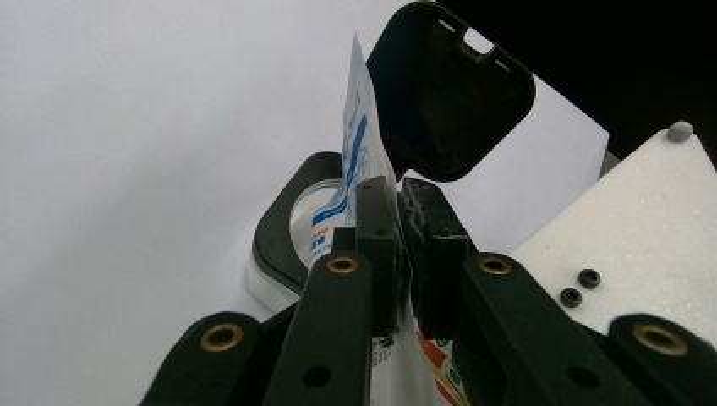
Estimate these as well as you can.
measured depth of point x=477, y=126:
17.2 centimeters.
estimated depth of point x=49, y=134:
22.9 centimeters.
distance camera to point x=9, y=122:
22.4 centimeters.
